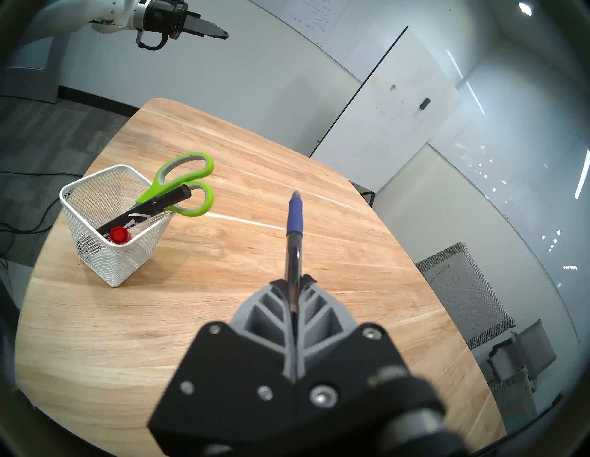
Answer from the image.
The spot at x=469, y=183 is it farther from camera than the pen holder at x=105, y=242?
Yes

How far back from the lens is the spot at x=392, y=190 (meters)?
Approx. 2.981 meters

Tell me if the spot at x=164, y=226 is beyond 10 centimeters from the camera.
Yes

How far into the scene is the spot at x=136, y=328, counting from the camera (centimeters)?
Approx. 23.7 centimeters

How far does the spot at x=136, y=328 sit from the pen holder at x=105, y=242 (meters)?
Approx. 0.124 meters

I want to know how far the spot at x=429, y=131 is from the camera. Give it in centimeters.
Approx. 239.2 centimeters

